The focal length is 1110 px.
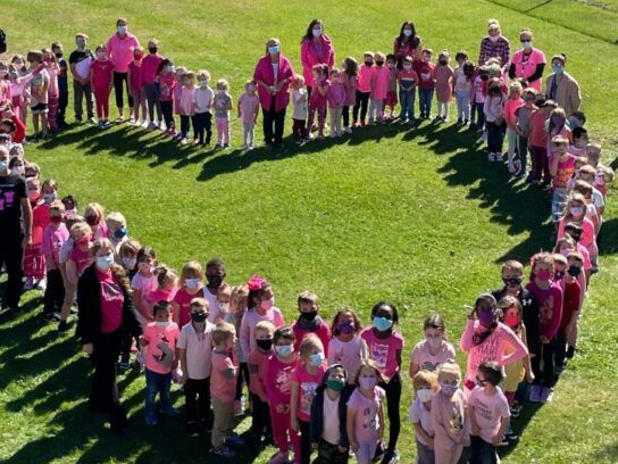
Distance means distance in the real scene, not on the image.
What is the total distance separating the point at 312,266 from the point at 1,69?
814 centimetres

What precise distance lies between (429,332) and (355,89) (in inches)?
403

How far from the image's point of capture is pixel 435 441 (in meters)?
10.0

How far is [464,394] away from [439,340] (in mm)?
689

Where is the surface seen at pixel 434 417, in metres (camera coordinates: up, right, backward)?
(-1.67, 1.13, -9.96)

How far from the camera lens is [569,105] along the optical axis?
19166 mm

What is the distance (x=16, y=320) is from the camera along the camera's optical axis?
13957 mm

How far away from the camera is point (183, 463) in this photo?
1102cm

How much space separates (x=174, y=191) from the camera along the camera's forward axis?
18.0 metres

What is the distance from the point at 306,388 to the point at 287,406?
47 cm

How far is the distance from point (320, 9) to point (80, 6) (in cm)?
636

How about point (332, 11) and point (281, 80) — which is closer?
point (281, 80)

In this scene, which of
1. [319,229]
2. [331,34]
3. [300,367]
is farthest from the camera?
[331,34]

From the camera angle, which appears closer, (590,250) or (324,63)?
(590,250)

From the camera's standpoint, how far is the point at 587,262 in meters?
13.3

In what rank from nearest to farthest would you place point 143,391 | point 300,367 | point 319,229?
1. point 300,367
2. point 143,391
3. point 319,229

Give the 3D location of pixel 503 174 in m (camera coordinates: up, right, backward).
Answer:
(0.96, 3.28, -18.67)

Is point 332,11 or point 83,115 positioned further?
point 332,11

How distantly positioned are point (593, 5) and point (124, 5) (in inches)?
489

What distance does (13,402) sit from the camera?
12033mm

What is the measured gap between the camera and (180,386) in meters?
12.5

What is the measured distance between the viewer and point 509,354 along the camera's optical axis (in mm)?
10962

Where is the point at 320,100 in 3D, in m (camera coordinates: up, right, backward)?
(2.38, 0.22, -20.11)
